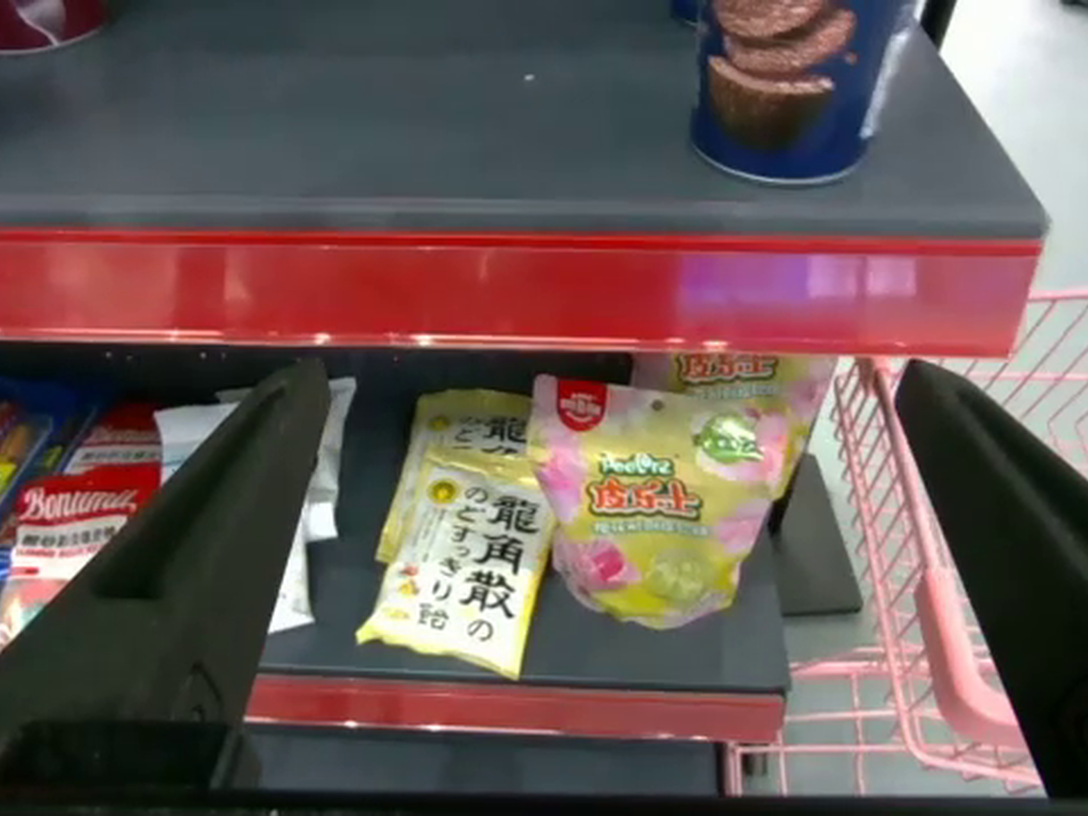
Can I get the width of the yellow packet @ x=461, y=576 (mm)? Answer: about 118mm
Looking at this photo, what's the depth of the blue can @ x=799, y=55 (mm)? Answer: about 227mm
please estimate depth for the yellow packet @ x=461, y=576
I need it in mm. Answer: about 591mm
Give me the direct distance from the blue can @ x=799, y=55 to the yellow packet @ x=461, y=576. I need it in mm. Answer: about 465mm
